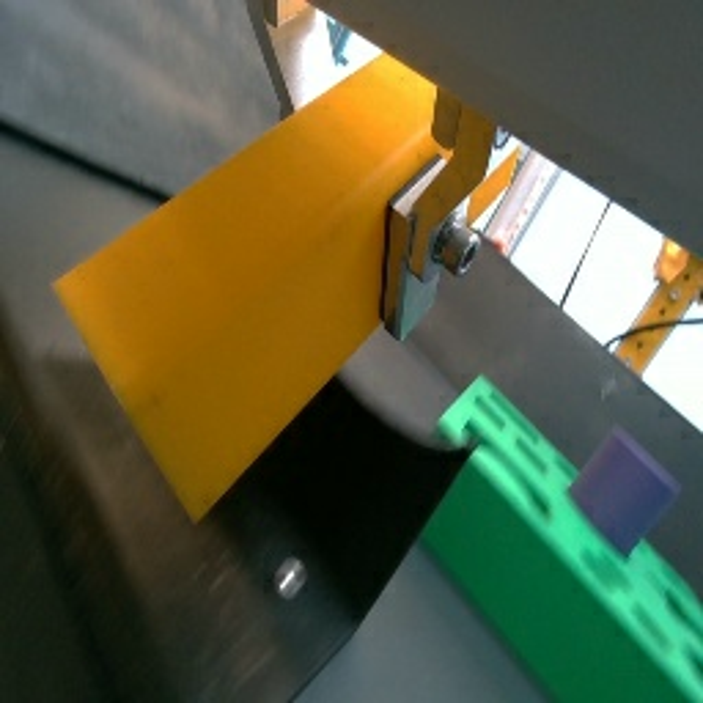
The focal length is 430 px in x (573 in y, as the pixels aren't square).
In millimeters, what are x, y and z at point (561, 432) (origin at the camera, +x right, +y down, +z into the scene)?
(261, 73, 510)

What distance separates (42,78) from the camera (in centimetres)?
27.2

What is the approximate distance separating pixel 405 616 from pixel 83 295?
165 millimetres

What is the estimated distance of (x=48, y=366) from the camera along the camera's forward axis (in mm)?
153

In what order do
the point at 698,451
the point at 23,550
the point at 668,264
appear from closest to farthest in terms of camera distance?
the point at 23,550
the point at 698,451
the point at 668,264

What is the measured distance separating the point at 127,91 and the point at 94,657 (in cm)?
31.9

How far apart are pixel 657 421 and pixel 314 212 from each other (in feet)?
1.729

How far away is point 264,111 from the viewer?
1.567ft

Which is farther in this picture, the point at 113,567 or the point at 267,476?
the point at 267,476

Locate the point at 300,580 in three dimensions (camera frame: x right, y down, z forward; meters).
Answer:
(-0.015, 0.059, 0.146)

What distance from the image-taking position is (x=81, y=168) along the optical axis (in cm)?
29.3

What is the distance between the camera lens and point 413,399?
42.7 centimetres

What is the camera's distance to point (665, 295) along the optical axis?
20.91 inches

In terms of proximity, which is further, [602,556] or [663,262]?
[663,262]

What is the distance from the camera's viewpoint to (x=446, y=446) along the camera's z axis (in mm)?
147

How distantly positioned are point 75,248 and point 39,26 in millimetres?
140

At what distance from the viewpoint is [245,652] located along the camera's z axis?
0.124 m

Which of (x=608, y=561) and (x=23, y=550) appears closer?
(x=23, y=550)

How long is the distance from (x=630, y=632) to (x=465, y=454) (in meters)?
0.139

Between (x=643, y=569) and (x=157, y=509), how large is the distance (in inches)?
13.38

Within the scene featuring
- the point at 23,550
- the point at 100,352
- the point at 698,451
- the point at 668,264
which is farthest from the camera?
the point at 668,264

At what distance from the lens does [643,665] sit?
204 millimetres

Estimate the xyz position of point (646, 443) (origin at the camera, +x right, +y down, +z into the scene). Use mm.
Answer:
(341, 78, 478)
